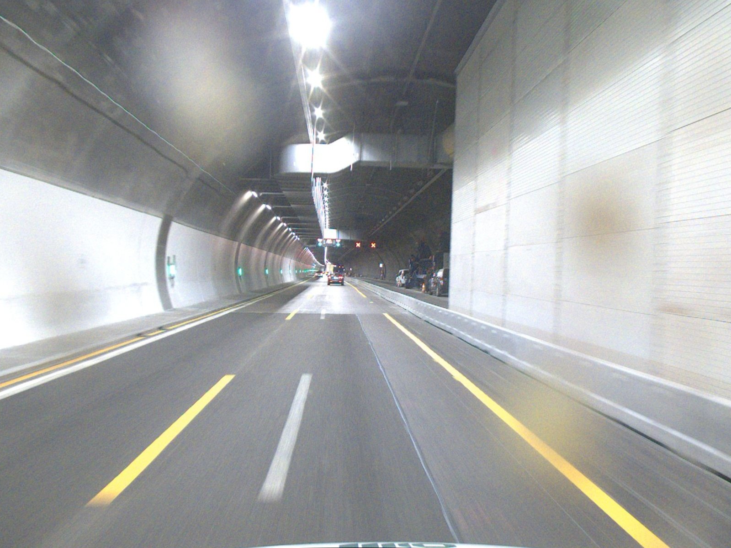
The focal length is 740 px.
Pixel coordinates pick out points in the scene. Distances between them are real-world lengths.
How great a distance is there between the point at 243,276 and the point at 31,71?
120 ft

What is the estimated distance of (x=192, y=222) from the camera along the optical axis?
29546mm

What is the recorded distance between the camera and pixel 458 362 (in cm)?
1268

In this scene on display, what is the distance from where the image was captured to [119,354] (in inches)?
528

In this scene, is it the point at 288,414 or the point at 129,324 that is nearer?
the point at 288,414

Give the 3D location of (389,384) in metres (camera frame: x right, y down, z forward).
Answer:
(0.33, 1.42, 9.93)

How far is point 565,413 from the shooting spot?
7970 millimetres

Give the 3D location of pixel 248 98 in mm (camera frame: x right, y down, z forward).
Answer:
(-3642, -5199, 22880)

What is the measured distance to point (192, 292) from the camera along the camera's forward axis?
99.5ft

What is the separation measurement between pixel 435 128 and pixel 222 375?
21.6 meters

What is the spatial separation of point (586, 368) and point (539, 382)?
1.40 meters

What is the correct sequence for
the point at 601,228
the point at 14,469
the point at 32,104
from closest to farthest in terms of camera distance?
the point at 14,469, the point at 601,228, the point at 32,104

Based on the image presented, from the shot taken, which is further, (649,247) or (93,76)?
(93,76)

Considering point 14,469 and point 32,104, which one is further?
point 32,104

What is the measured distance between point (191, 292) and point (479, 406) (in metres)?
23.2

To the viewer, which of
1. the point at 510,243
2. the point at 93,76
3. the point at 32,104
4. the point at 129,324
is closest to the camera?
the point at 32,104

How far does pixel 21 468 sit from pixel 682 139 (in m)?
7.40

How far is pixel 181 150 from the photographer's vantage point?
2221cm

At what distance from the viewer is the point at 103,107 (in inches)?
604

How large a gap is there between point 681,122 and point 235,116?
17.5m

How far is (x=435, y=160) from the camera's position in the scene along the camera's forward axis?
3067cm

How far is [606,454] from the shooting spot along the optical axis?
627 centimetres

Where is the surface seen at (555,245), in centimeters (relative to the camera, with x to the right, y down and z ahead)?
(338, -49, 1318)
